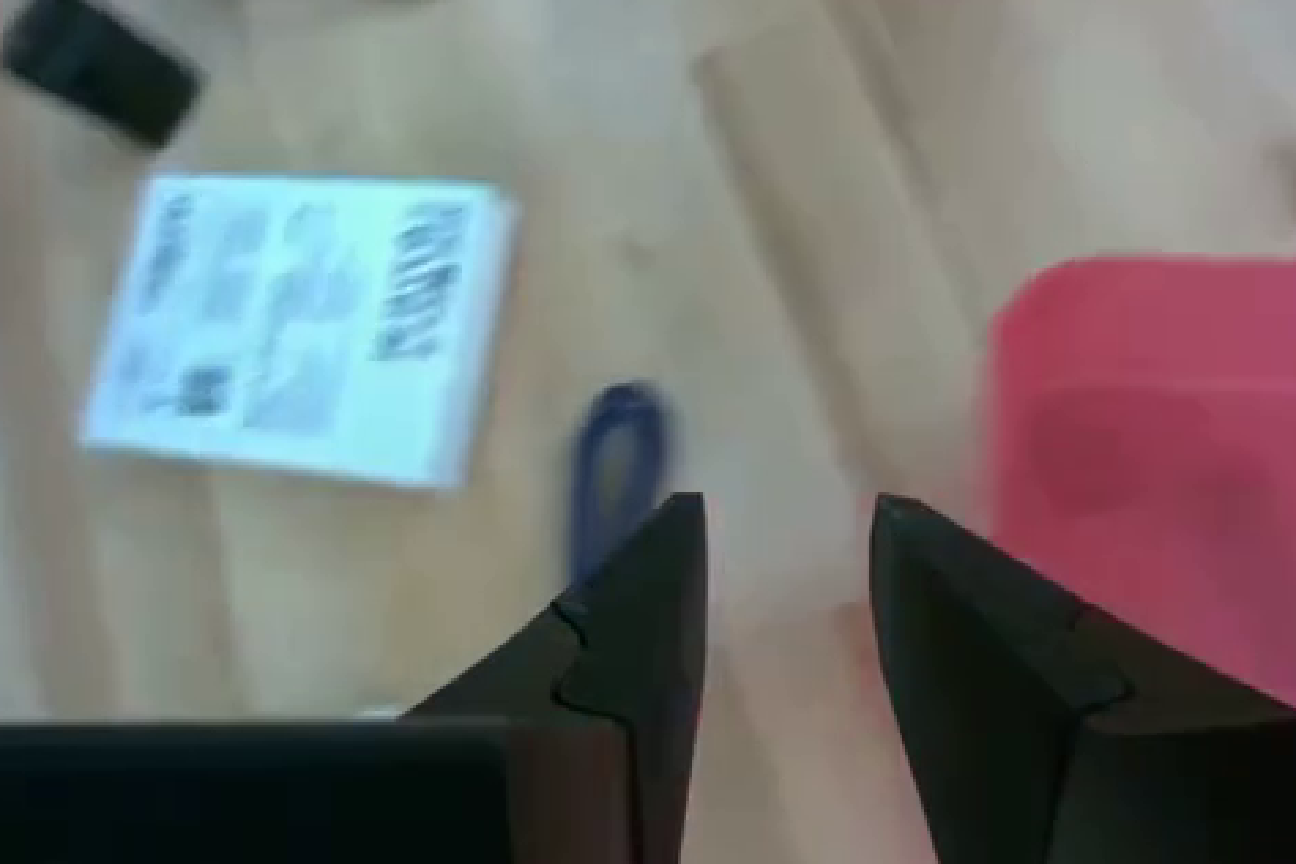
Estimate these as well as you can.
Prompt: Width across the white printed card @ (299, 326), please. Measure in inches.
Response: 3.3 inches

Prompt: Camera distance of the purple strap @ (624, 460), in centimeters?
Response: 23.5 centimeters

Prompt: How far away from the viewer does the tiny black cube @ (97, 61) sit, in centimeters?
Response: 26.1 centimeters

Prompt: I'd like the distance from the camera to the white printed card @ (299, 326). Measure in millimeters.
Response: 243 millimeters

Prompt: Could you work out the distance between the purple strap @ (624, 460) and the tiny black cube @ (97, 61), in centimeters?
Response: 19.9 centimeters

